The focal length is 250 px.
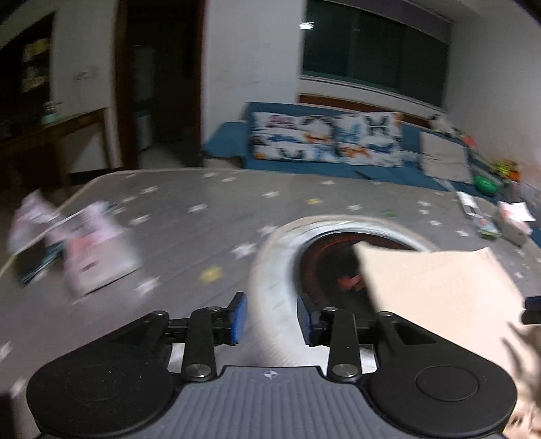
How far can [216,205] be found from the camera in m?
0.418

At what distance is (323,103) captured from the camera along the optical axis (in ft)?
6.495

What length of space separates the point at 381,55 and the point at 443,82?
964 mm

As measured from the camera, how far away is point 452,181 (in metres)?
1.748

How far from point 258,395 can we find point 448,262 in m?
0.384

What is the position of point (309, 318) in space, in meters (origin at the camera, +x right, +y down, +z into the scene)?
(0.016, 0.035, 0.105)

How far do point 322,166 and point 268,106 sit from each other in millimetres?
677

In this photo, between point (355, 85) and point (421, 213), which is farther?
point (355, 85)

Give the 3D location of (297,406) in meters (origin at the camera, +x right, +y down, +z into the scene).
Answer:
(0.005, 0.036, 0.045)

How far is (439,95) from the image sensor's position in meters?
2.324

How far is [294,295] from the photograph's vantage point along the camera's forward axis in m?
0.270

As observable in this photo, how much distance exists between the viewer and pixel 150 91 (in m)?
2.858

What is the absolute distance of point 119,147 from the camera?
191.7cm

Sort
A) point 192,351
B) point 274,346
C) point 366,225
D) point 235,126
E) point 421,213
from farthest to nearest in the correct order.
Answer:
point 235,126 > point 421,213 > point 366,225 > point 274,346 > point 192,351

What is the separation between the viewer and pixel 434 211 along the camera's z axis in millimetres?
472

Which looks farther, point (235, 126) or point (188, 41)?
point (188, 41)

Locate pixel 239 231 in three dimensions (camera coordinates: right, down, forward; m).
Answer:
(-0.047, -0.009, 0.359)

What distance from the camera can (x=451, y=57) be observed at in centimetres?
193.0

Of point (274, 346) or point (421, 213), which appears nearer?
point (274, 346)

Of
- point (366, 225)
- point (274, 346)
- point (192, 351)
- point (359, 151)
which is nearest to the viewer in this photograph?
point (192, 351)

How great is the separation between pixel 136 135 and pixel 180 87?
1.243 metres

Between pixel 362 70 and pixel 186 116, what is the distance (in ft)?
7.743

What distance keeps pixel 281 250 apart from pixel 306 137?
159.8 cm
